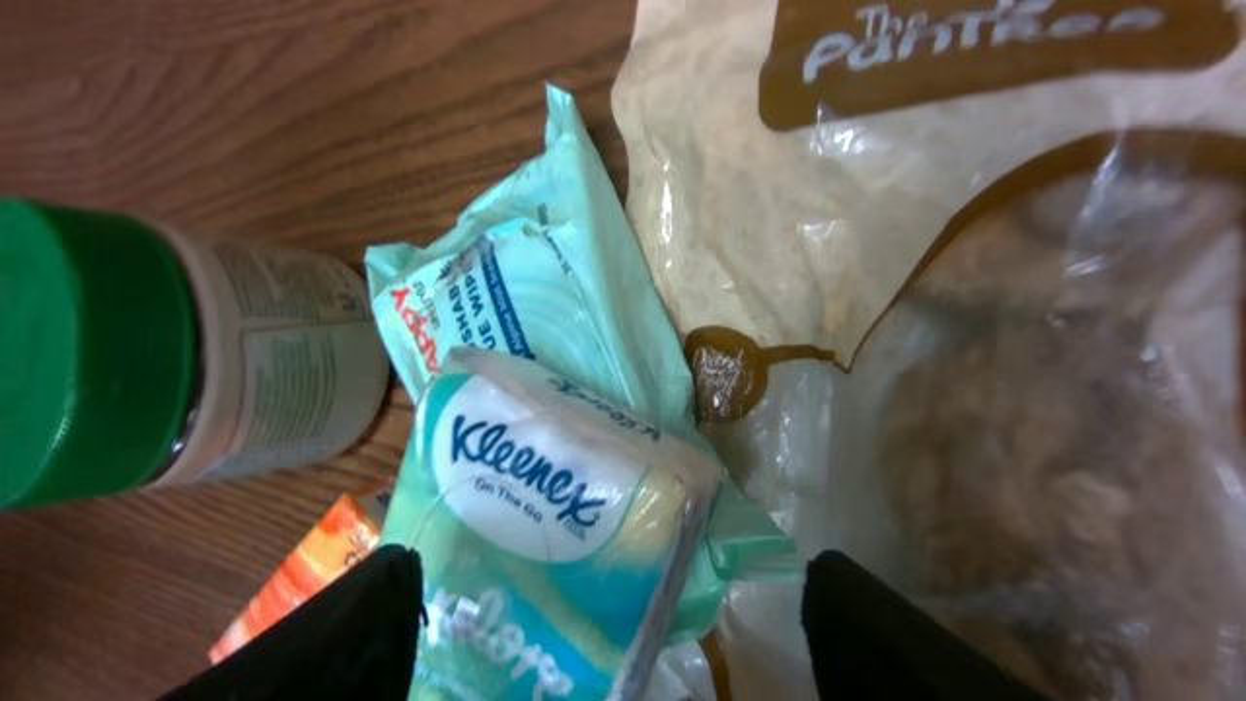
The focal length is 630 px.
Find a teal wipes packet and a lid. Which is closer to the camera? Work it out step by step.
Teal wipes packet: pixel (551, 507), depth ≈ 9.9 cm
Lid: pixel (98, 318), depth ≈ 12.1 cm
Comparison: 9.9 < 12.1
Closer to the camera: teal wipes packet
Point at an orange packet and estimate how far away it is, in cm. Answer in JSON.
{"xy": [343, 536], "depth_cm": 16.5}
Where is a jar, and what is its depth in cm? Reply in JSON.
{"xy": [197, 367], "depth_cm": 13.8}
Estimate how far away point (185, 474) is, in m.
0.148
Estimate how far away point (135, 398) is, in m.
0.128
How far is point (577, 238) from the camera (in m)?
0.134
